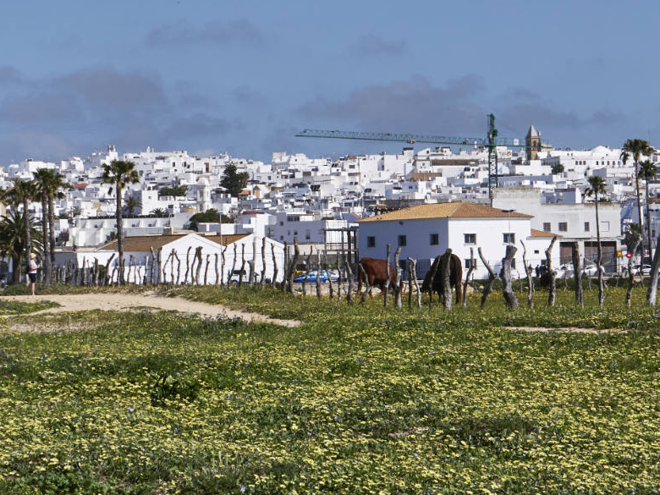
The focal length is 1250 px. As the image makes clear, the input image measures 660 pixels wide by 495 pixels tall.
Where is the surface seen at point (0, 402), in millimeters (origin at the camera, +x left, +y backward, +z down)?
(6081, -22884, 2863)

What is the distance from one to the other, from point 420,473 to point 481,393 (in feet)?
23.7

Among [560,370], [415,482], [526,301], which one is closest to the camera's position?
[415,482]

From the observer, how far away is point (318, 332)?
126ft

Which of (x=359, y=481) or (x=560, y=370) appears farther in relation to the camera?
(x=560, y=370)

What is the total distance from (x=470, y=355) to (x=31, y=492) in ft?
51.1

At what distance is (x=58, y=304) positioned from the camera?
225ft

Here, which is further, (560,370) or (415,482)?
(560,370)

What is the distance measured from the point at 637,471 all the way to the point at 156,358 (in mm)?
14002

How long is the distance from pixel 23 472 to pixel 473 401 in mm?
8324

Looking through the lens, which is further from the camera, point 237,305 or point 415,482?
point 237,305

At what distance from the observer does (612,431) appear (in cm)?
1832

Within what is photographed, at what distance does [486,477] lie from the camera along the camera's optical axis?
49.6 feet

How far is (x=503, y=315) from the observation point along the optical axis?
42.4m

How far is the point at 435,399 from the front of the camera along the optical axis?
21.6 m

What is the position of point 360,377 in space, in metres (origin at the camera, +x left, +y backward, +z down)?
(-0.60, -25.78, 2.67)

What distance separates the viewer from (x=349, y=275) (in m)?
74.3

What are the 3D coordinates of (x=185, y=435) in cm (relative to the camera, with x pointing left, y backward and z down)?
(218, -1883, 283)

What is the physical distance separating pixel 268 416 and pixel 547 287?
52582 millimetres

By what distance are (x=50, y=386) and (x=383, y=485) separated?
11.8m

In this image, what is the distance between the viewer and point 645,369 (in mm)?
25611

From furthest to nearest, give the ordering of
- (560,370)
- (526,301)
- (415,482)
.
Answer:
(526,301) > (560,370) > (415,482)

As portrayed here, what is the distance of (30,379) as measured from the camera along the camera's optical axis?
25.7 m
